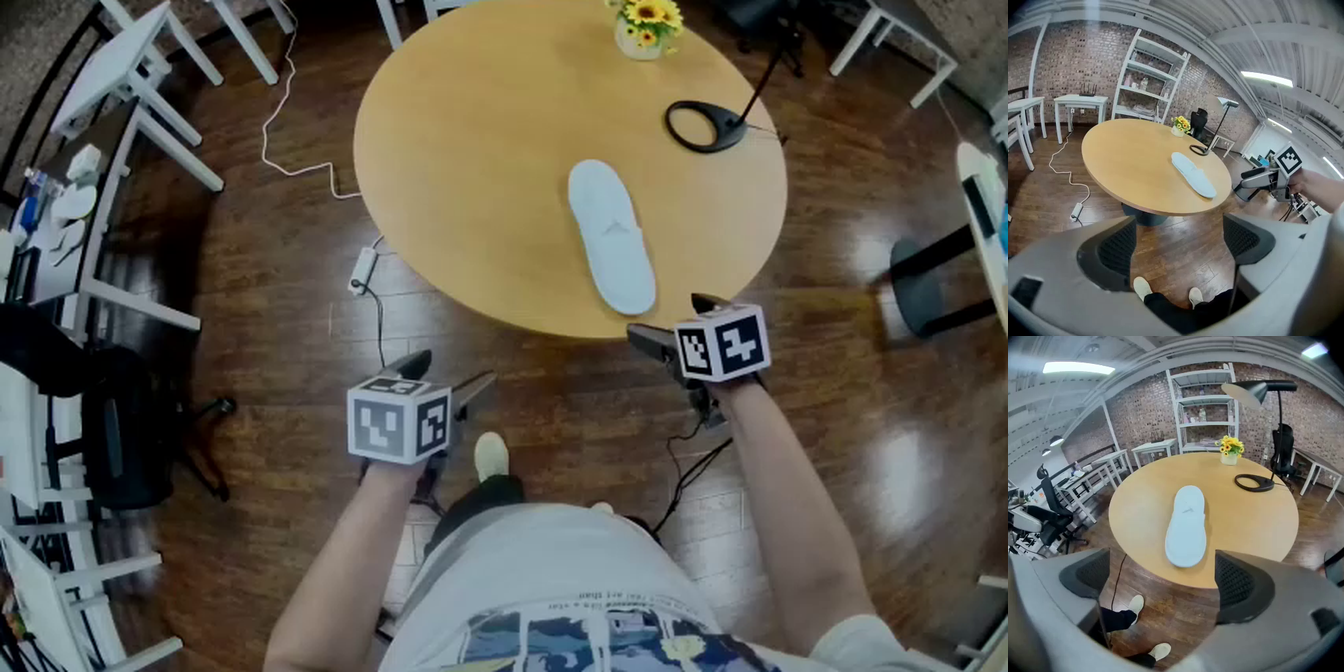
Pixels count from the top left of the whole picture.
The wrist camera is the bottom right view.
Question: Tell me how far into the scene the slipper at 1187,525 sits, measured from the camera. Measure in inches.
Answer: 10.6 inches.

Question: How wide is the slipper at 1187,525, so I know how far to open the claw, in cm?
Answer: 9.9 centimeters.

